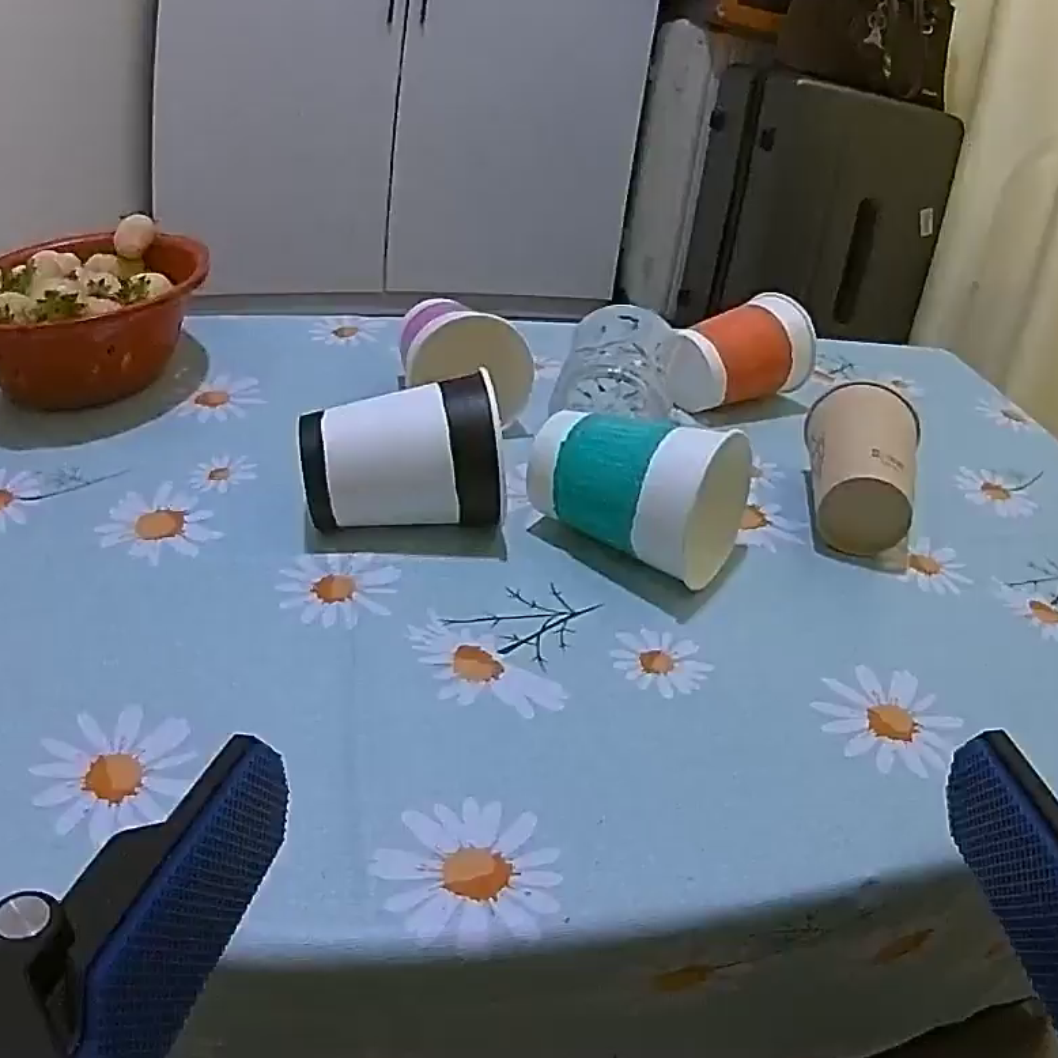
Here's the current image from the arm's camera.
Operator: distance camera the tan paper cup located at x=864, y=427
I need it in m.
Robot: 0.444 m
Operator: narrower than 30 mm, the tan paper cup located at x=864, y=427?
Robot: No
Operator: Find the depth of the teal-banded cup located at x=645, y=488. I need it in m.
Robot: 0.368 m
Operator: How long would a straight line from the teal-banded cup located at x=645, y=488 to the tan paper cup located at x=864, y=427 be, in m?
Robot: 0.148 m
